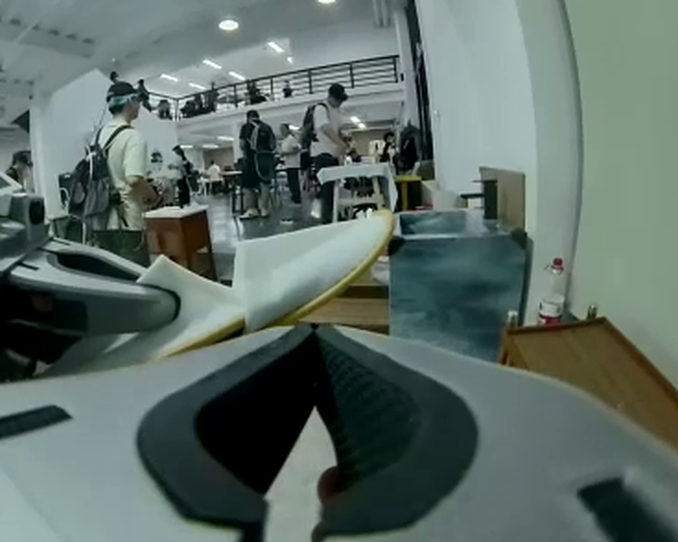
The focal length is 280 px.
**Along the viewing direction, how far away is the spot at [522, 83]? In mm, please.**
Approximately 769 mm

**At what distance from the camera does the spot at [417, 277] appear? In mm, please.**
Approximately 1069 mm

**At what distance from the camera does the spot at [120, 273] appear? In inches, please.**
Approximately 7 in

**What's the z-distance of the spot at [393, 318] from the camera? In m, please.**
Approximately 1.16 m

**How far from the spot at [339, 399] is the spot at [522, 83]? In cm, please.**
Approximately 118 cm

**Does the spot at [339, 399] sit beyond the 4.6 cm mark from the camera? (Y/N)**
Y

